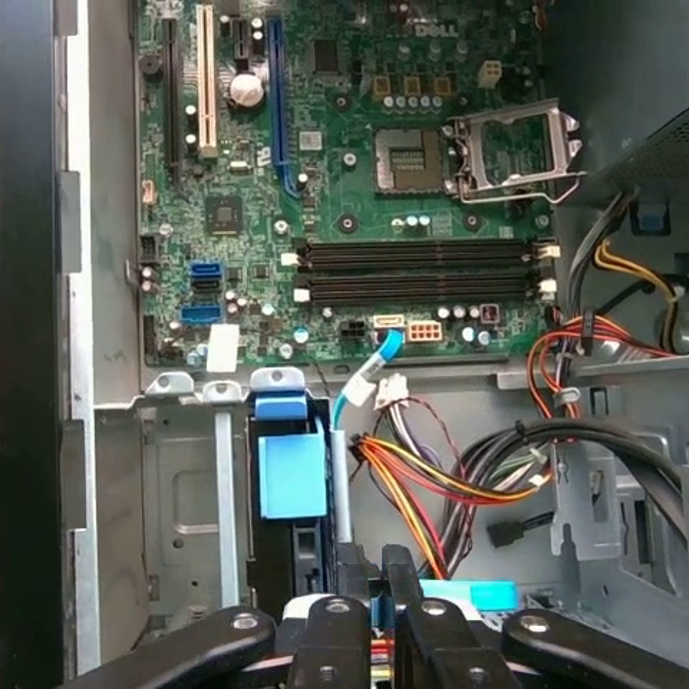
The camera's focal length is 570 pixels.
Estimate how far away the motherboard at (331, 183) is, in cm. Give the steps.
True size ≈ 22.4 cm
Edges: (140, 184), (525, 182)
Size in the image = √((525 - 140)² + (184 - 182)²) = 385 px
Depth = focal length · true size / size in the image = 570 · 22.4 / 385 = 33.2 cm
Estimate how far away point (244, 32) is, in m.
0.340
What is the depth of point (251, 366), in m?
0.328
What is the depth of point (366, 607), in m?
0.116
